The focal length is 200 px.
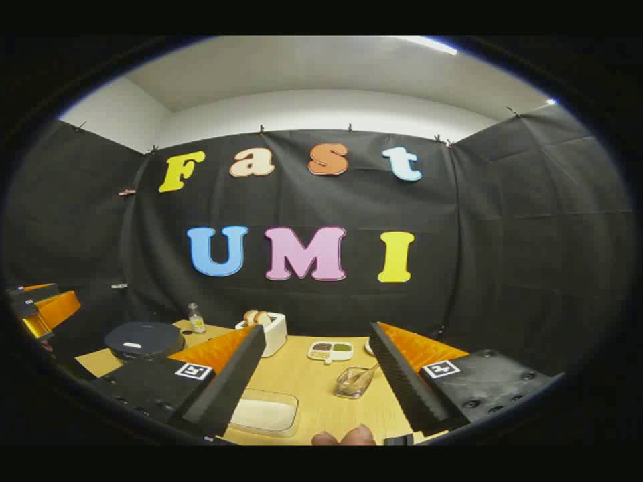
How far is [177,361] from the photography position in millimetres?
61

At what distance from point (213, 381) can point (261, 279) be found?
84.0 centimetres

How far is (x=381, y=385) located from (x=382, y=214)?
2.448 feet

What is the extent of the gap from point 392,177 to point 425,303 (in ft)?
2.260

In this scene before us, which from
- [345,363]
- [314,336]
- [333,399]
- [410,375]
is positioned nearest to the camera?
[410,375]

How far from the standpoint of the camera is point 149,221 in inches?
31.12

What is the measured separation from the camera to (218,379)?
6.0cm

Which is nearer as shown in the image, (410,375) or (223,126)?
(410,375)

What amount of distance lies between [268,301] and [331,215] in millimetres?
510

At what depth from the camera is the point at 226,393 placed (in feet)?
0.180

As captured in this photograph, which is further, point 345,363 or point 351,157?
point 351,157

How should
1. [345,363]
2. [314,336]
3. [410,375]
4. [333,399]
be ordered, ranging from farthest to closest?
[314,336] → [345,363] → [333,399] → [410,375]

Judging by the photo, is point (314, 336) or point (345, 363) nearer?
point (345, 363)

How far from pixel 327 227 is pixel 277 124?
0.738m

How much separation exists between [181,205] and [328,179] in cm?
77.0

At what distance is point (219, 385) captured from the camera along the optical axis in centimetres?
5.5

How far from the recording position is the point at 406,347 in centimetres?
9.1

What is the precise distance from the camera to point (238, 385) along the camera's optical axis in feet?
0.232

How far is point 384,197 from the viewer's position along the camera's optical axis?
2.799ft

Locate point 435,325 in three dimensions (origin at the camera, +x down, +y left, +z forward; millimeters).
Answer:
(478, -598, 827)

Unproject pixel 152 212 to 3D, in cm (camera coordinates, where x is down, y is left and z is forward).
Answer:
(-21.3, 94.2, 80.4)

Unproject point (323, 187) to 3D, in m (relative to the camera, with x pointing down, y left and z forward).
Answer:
(-0.268, -0.008, 0.860)

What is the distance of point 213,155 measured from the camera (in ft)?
2.862
